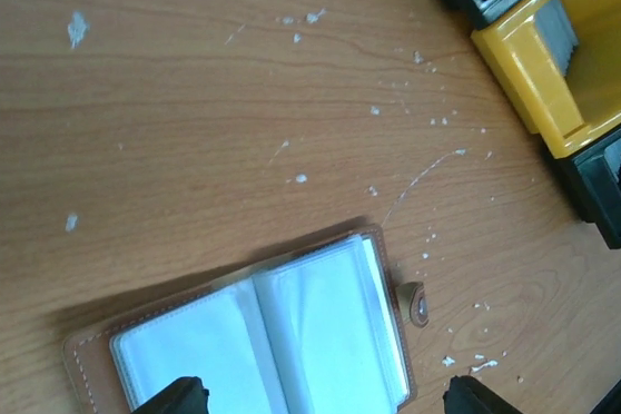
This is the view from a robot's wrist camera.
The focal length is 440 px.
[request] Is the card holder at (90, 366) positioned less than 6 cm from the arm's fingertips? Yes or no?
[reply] no
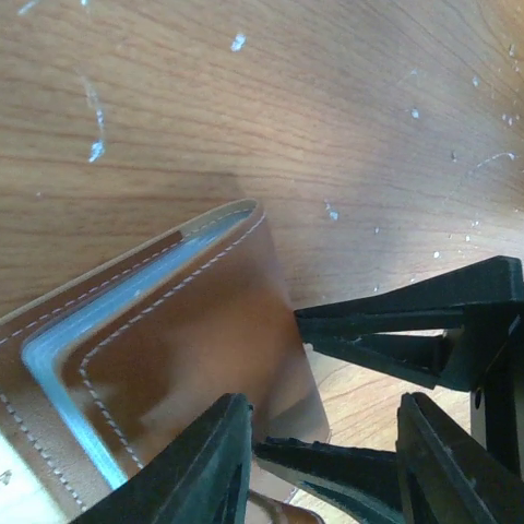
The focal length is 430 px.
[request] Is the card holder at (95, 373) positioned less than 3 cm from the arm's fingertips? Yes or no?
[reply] no
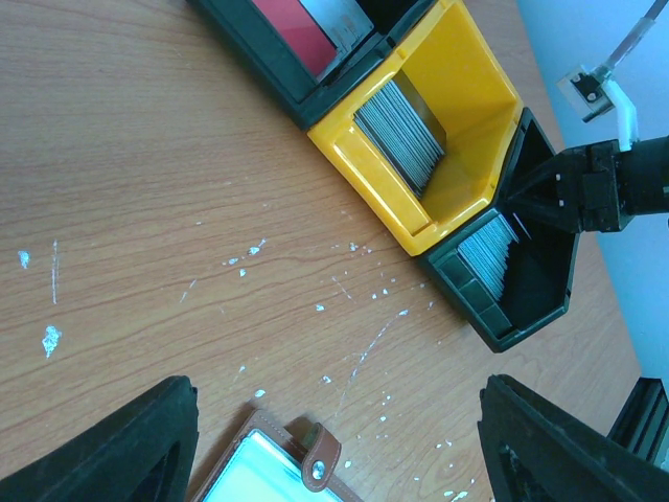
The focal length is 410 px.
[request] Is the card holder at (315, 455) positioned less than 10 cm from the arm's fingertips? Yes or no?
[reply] no
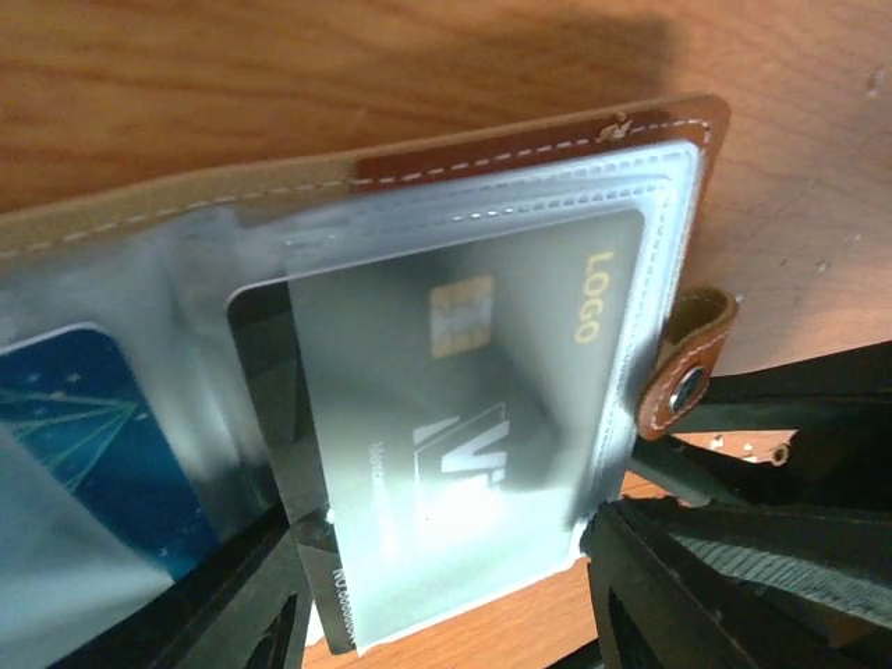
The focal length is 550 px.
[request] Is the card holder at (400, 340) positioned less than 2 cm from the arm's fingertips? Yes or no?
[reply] no
